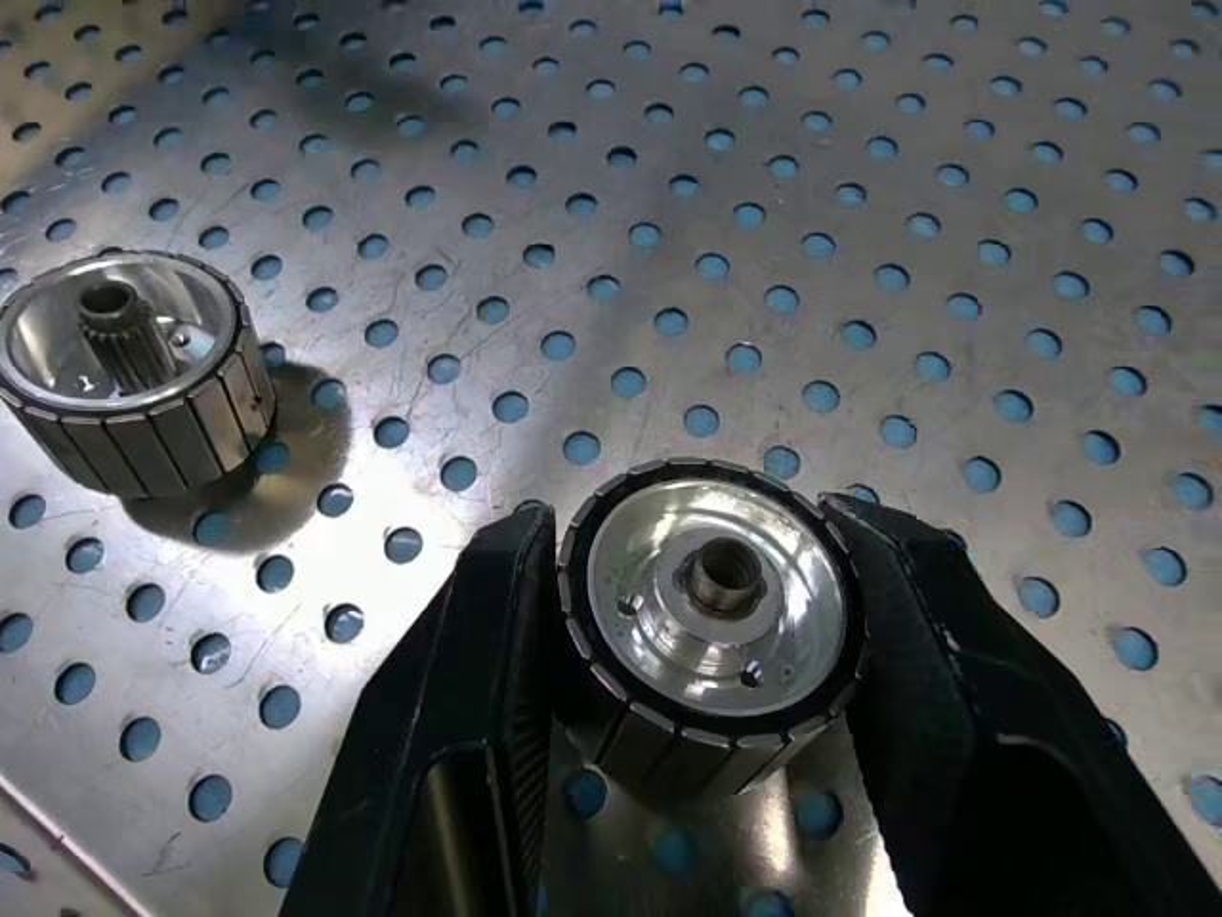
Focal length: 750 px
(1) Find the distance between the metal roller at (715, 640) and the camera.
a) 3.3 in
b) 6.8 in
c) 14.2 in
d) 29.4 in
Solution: a)
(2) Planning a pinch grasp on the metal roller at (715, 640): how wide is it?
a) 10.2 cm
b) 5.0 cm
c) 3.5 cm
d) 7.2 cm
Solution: c)
